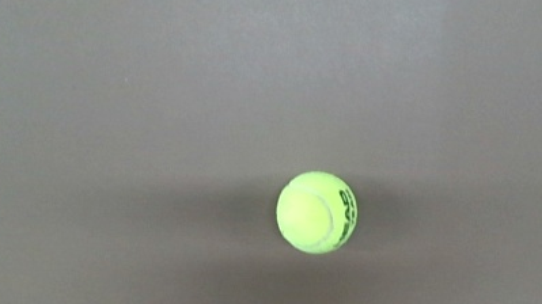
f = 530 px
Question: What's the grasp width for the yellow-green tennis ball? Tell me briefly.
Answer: Around 2.5 in, I'd say.

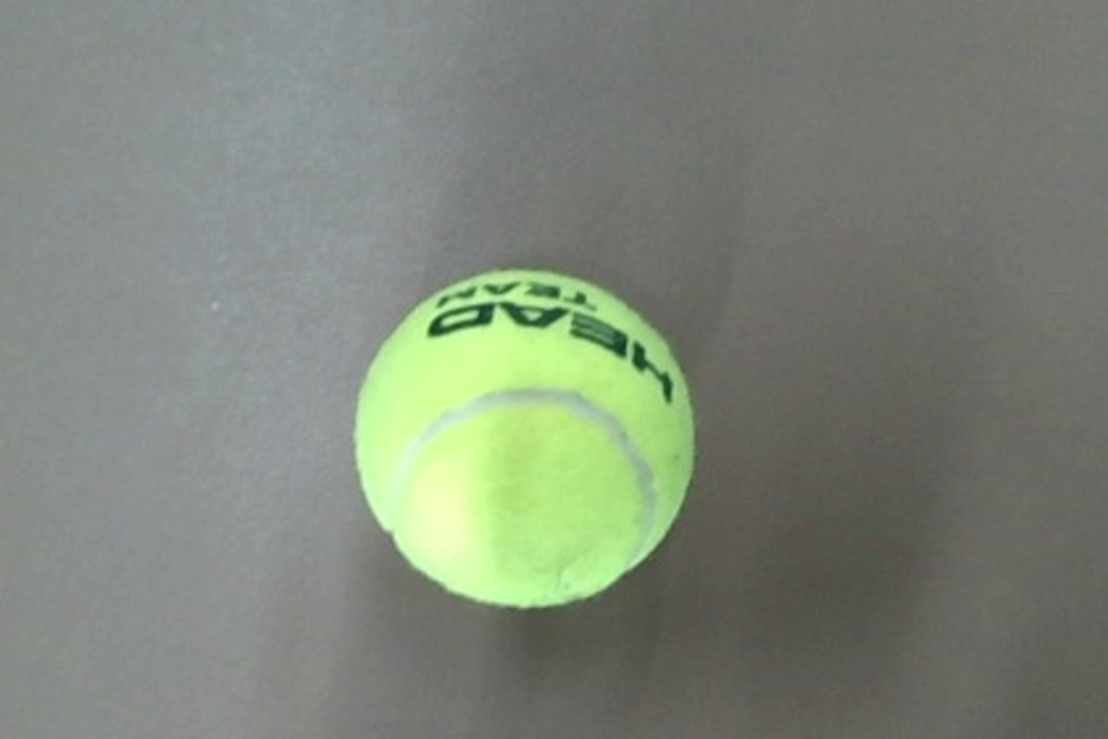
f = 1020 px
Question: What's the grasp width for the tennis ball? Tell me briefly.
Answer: Around 2.5 in, I'd say.

